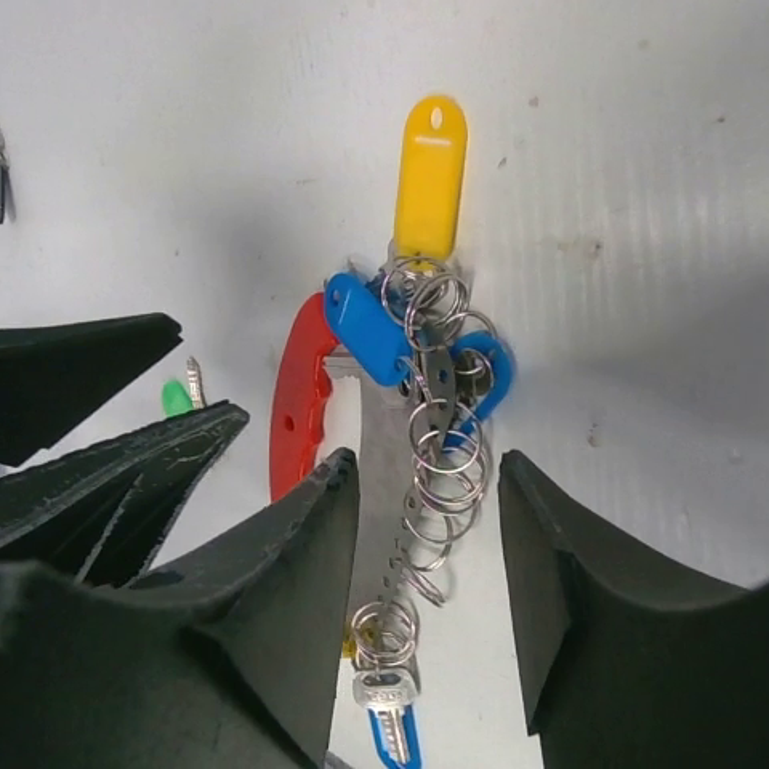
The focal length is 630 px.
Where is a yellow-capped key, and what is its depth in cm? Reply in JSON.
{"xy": [434, 148], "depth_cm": 17.6}
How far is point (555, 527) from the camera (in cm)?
9.6
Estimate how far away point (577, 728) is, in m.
0.072
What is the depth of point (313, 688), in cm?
9.2
